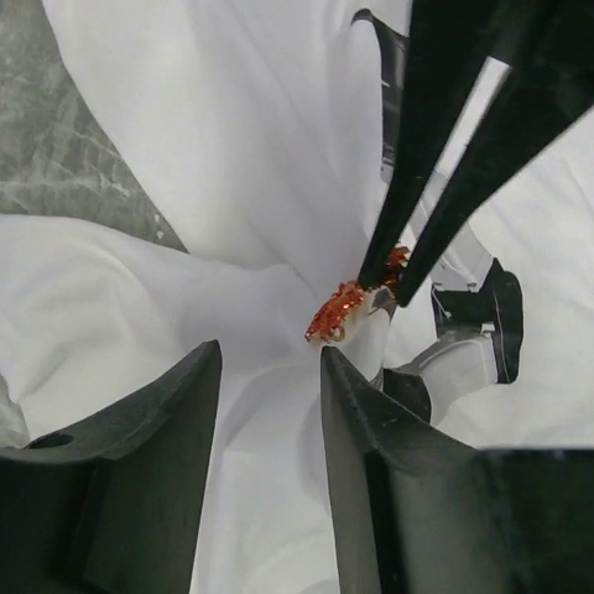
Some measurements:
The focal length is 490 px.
The remaining forward travel before the fingers are even with the cloth at pixel (239, 105) is 8.3 inches.
Seen from the wrist camera, the cloth at pixel (239, 105) is offset from the fingertips by 1.1 inches left.
